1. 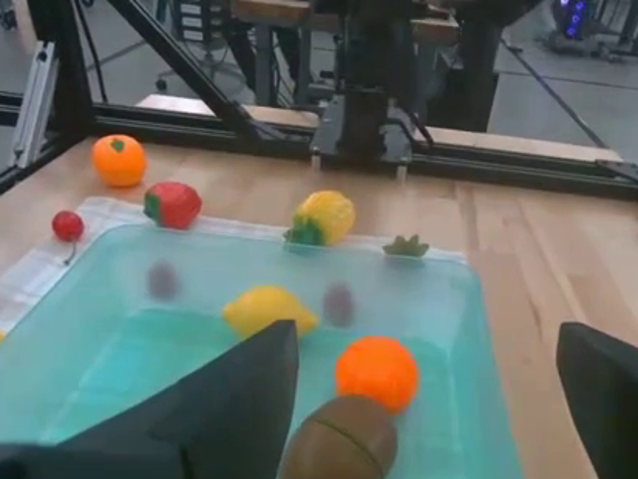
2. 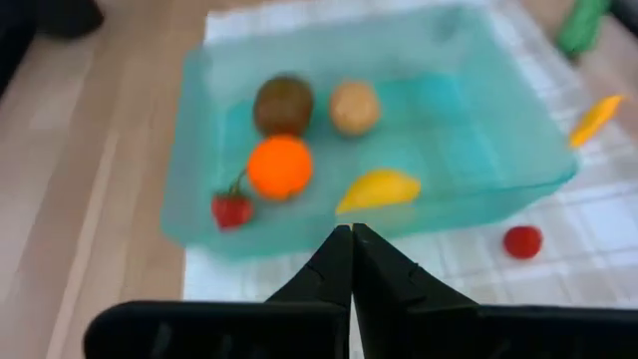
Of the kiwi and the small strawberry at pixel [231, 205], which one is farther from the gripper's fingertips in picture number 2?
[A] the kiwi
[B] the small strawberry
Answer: A
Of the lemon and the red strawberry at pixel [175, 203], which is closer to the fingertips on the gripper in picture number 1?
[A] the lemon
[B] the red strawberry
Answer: A
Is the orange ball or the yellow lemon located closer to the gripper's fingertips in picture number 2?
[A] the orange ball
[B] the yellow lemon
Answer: B
